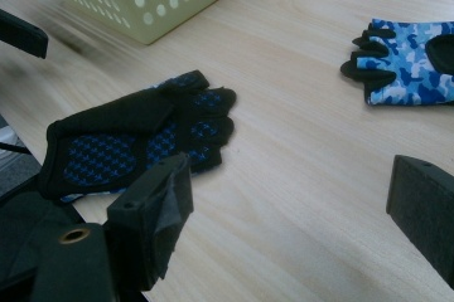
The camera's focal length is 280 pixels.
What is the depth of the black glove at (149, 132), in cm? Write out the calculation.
Actual size ~ 11.8 cm
Edges: (46, 157), (228, 114)
Size in the image = sqrt((228 - 46)**2 + (157 - 114)**2) = 187 px
Distance from the camera = focal length * actual size / size in the image = 280 * 11.8 / 187 = 17.7 cm
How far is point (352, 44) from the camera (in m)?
0.221
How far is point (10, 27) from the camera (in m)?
0.223
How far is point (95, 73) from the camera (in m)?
0.243
